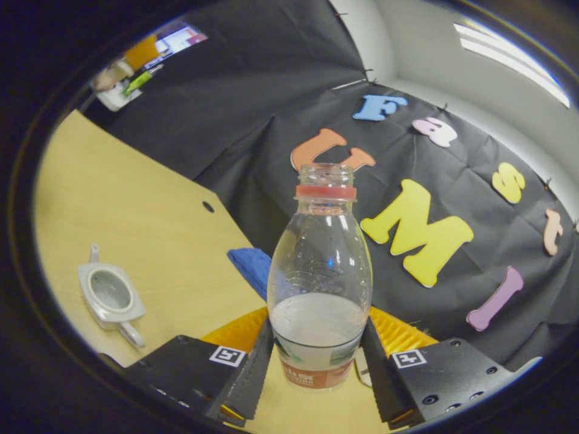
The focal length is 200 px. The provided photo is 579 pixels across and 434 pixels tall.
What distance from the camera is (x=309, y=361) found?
0.091 meters

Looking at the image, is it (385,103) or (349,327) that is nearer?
(349,327)

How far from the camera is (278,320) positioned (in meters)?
0.099

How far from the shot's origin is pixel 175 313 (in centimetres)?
19.8

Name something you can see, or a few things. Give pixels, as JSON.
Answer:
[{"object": "teapot", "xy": [110, 295]}, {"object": "worktop", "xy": [132, 205]}, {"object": "blue towel", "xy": [252, 268]}, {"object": "water bottle", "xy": [319, 283]}]

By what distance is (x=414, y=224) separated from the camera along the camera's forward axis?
536mm

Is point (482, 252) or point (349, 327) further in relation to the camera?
point (482, 252)

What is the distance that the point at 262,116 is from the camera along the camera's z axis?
2.911 feet

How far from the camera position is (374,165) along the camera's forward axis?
26.96 inches

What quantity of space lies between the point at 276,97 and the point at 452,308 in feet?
4.297

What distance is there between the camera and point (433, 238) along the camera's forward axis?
494 millimetres

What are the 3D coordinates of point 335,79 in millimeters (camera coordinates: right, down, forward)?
(246, -1024, 943)

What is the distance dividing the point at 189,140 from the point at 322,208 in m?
0.991

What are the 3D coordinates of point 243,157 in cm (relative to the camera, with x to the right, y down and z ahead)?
(-22.4, -31.4, 86.6)

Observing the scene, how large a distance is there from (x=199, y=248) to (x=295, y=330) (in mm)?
374

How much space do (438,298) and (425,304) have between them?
4.9 centimetres

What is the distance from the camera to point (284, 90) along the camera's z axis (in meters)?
0.884

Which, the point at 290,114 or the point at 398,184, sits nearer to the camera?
the point at 398,184
